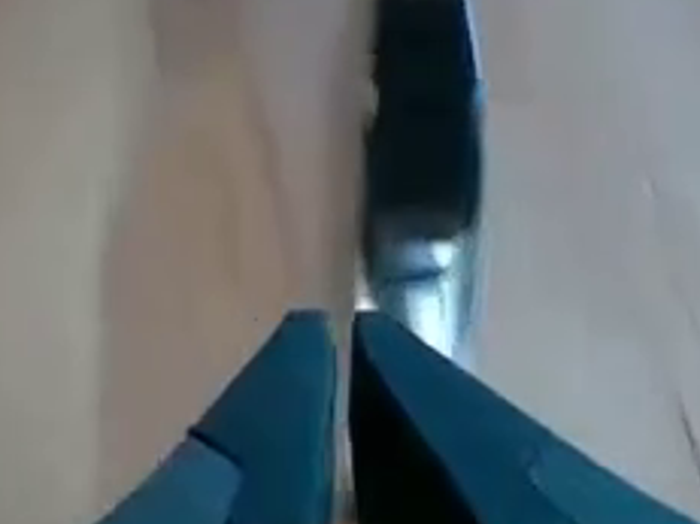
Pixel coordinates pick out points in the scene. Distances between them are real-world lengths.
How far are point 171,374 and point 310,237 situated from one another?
1.15 inches

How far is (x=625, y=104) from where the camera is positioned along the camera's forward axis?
0.159m

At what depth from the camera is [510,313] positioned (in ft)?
0.465

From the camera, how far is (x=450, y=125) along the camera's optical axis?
158 millimetres

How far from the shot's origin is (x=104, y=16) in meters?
0.171

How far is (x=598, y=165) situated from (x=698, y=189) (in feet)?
0.049

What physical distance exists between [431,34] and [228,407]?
0.105 metres

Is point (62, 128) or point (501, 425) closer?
point (501, 425)

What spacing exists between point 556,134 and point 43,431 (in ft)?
0.293

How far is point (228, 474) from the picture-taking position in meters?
0.068

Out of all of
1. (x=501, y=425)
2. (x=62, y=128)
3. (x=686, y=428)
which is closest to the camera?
(x=501, y=425)

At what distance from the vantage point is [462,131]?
0.157 metres

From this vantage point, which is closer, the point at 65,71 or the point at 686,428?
the point at 686,428

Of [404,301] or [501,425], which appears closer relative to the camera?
[501,425]

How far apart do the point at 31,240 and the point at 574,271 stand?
8.2cm

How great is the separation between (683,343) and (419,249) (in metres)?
0.038

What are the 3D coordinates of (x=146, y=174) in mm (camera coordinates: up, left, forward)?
(14, 33, 154)

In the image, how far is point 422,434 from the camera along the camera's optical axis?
0.077m

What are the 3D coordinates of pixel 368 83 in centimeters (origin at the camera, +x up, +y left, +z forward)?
(3.0, -0.3, 16.2)

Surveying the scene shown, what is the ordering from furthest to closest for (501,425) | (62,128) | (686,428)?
(62,128)
(686,428)
(501,425)

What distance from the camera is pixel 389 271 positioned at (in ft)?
0.476

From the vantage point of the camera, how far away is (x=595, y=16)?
16.9 cm

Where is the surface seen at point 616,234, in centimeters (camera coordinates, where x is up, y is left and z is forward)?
(0.4, -3.9, 14.8)
